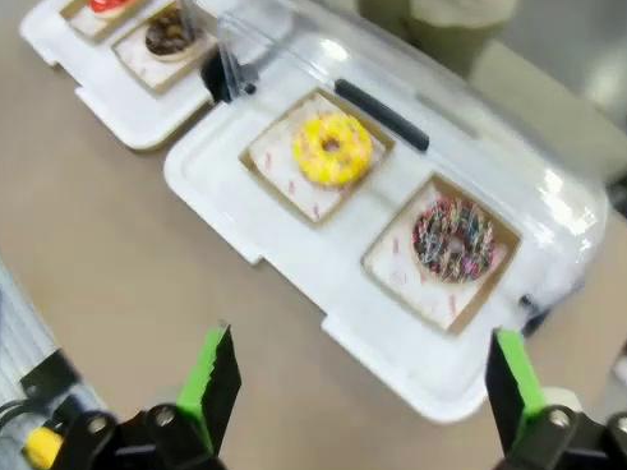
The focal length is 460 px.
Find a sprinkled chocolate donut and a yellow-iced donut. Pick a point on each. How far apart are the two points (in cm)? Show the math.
Sprinkled chocolate donut: at (455, 245), depth ≈ 49.3 cm
Yellow-iced donut: at (332, 147), depth ≈ 56.3 cm
Gap across the image ≈ 17.7 cm
Depth gap = 56.3 - 49.3 = 7.0 cm
Straight-line distance = √(gap across the image² + depth gap²) = √(17.7² + 7.0²) = 19.0 cm
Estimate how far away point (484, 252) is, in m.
0.49
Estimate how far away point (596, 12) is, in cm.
190.3
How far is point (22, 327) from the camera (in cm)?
63.3
